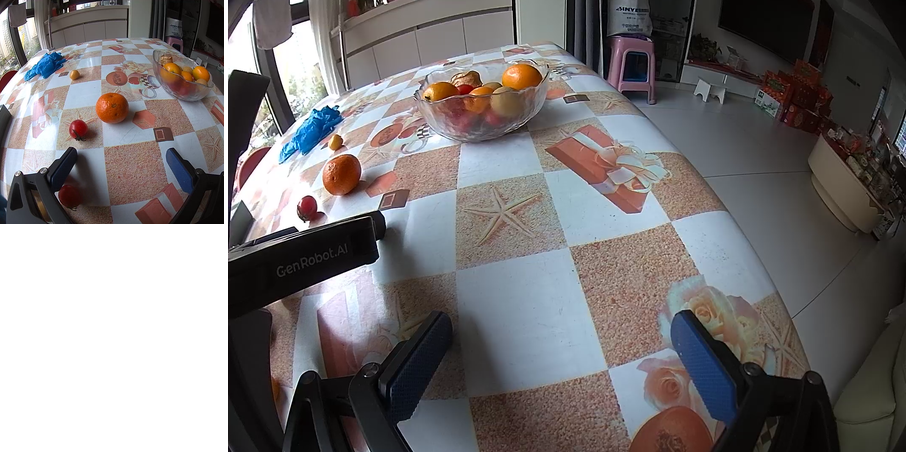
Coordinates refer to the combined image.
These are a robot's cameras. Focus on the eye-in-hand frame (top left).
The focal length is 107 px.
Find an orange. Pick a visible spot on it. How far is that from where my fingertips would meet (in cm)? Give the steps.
Where the fingertips would meet: pixel (121, 145), depth: about 13.1 cm
Orange: pixel (111, 108), depth: about 11.2 cm
Ahead = object depth - fingertip depth = 11.2 - 13.1 = -1.9 cm
Right of the fingertips: about -0.9 cm
Down from the fingertips: about -4.5 cm
Distance = sqrt(ahead^2 + right^2 + down^2) = sqrt((-1.9)^2 + (-0.9)^2 + (-4.5)^2) = 5.0 cm
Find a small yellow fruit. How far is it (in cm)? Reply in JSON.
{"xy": [74, 74], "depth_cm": 18.5}
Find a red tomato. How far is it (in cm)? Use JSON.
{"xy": [78, 129], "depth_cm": 11.0}
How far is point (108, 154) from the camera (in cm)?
11.2
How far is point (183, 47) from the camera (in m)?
1.178
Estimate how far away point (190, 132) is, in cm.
12.6
